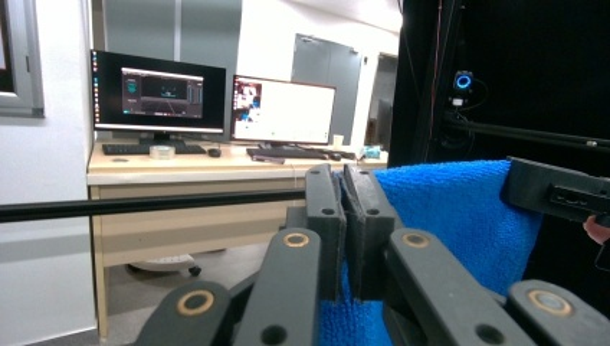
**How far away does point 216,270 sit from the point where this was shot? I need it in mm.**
Roughly 1856 millimetres.

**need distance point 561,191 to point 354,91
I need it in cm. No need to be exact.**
Roughly 516 centimetres.

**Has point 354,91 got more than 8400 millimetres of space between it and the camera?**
No.

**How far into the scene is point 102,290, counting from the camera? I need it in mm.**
Roughly 1238 millimetres.

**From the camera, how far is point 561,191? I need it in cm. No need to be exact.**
Roughly 16 centimetres.

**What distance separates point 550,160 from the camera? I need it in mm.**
Roughly 1170 millimetres.

